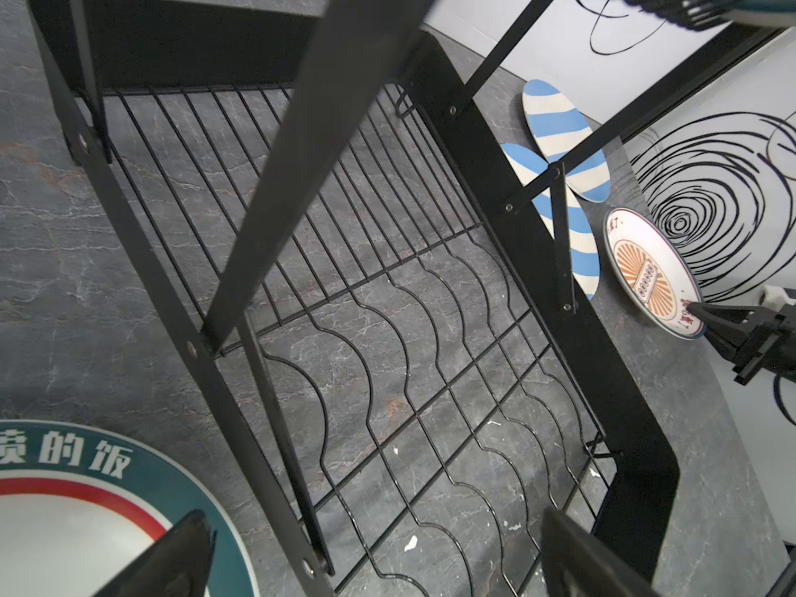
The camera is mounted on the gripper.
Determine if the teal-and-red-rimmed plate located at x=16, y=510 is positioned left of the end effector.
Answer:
Yes
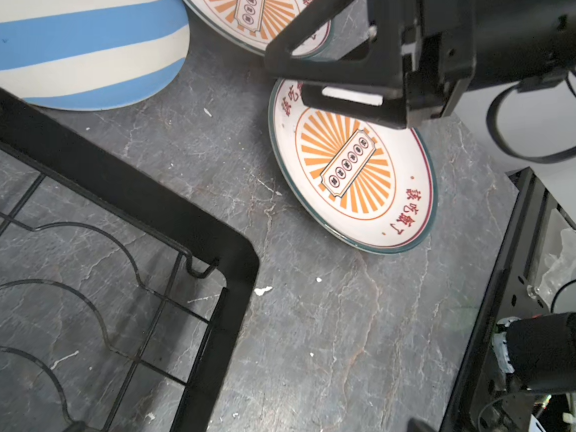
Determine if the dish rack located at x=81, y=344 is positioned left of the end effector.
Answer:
Yes
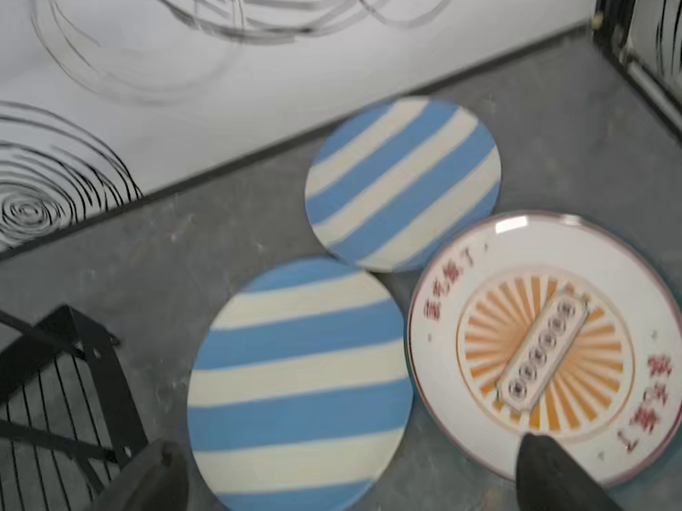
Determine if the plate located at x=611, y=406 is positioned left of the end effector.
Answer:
No
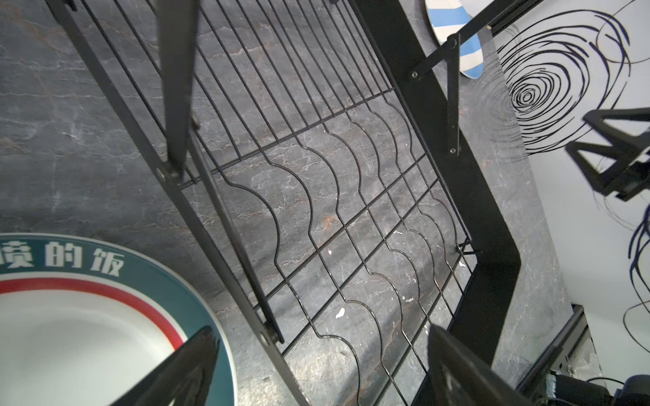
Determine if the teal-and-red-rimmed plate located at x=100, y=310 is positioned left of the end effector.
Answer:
Yes
